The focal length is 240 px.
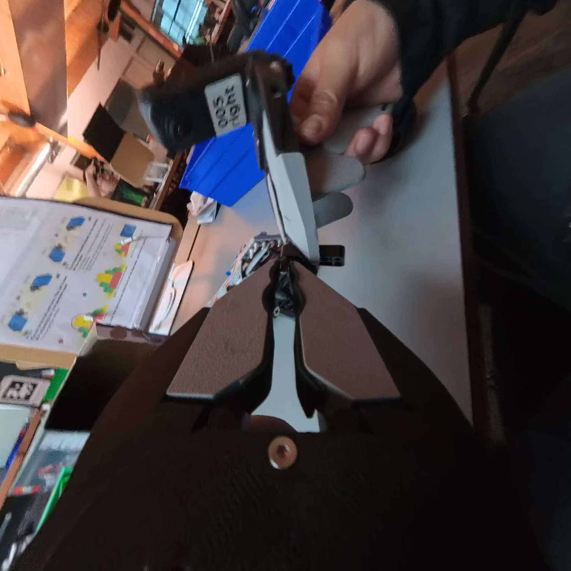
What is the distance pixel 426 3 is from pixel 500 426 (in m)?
0.312

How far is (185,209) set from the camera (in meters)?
2.295

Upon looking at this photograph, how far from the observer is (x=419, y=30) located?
0.156m

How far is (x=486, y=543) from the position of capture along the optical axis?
39 millimetres

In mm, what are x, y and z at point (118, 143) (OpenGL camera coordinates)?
(-1194, 1015, -1715)

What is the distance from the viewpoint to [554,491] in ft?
0.453

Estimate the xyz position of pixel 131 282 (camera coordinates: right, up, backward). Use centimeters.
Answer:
(-29.8, 0.7, -46.5)

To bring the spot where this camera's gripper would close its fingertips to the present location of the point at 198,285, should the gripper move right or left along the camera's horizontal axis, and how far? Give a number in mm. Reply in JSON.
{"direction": "left", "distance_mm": 180}

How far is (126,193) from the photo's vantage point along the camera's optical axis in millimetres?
1818

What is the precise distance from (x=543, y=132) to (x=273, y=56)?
23.3 cm

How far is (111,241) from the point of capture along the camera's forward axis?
0.487 metres

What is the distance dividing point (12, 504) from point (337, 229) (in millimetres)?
2136

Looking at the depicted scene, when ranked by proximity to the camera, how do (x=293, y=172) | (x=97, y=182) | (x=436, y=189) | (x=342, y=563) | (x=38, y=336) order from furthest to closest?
(x=97, y=182), (x=38, y=336), (x=436, y=189), (x=293, y=172), (x=342, y=563)

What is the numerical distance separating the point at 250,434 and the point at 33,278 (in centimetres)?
58.9

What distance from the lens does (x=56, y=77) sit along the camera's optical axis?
4.440m

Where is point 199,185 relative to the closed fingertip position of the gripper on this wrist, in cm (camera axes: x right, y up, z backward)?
(-16.0, 17.3, -29.7)

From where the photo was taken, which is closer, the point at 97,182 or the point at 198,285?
the point at 198,285

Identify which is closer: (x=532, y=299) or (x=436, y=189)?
(x=436, y=189)

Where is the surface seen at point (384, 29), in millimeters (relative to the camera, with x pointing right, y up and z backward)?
(63, 163, -152)

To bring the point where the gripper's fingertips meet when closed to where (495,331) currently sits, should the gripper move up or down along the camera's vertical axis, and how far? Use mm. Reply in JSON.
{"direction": "down", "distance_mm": 65}

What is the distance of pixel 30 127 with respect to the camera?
4.480 meters

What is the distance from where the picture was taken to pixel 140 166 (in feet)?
6.007

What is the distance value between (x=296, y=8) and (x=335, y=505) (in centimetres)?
56.4

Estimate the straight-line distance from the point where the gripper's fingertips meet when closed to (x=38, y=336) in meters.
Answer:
0.493

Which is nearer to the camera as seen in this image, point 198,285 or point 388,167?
point 388,167

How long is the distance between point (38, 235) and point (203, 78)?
1.685 feet

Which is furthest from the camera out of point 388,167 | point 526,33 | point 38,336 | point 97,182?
point 97,182
